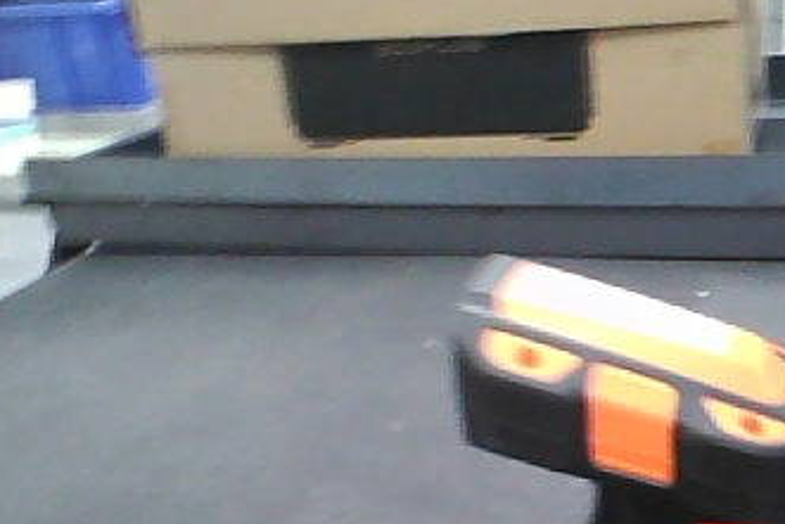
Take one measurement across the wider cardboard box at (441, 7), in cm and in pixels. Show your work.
Real span: about 47.2 cm
Edges: (134, 9), (751, 6)
Span in pixels = sqrt((751 - 134)^2 + (9 - 6)^2) = 617 px
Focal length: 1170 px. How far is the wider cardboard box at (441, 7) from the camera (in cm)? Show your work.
Distance = focal length * real span / span in pixels = 1170 * 47.2 / 617 = 89.5 cm
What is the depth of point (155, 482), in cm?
62.4
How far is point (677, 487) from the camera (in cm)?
30.2
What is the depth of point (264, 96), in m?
0.935
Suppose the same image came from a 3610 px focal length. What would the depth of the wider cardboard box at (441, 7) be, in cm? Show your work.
Distance = focal length * real span / span in pixels = 3610 * 47.2 / 617 = 276.2 cm
